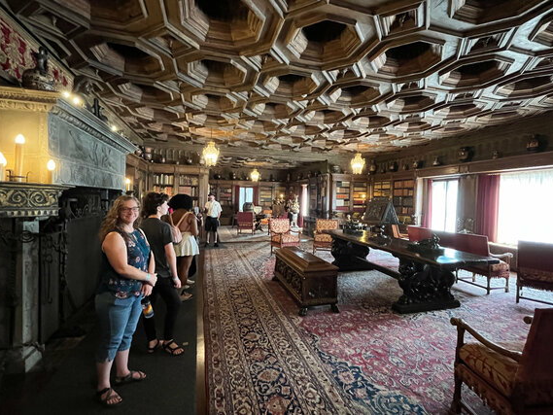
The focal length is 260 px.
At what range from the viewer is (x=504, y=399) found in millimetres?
1361

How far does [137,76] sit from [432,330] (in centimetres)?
505

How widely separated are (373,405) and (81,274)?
138 inches

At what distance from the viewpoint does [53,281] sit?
268cm

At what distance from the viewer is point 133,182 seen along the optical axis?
6.83m

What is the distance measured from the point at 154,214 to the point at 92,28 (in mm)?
1992

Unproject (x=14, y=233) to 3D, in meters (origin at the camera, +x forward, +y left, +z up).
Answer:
(2.03, 1.95, -0.20)

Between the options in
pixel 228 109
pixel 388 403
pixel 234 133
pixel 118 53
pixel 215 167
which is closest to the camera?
pixel 388 403

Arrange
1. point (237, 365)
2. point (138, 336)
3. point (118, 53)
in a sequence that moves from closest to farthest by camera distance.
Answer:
point (237, 365)
point (138, 336)
point (118, 53)

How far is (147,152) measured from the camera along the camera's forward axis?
7429 mm

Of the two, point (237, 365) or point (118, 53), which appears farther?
point (118, 53)

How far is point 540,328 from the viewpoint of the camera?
4.23 ft

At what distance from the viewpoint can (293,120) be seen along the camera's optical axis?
588 centimetres

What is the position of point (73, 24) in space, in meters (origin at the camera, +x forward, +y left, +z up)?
(2.62, 1.97, 1.77)

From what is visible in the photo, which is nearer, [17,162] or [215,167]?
[17,162]

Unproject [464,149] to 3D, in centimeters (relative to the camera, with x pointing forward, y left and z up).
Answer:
(658, -483, 150)

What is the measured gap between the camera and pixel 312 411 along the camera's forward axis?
1.77m

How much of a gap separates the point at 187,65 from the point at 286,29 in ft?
4.98

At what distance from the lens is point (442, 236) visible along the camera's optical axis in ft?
17.0

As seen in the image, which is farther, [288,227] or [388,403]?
[288,227]

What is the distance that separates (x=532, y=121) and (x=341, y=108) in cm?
404

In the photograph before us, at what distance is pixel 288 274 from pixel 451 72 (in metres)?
3.89

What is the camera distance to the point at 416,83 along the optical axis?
156 inches
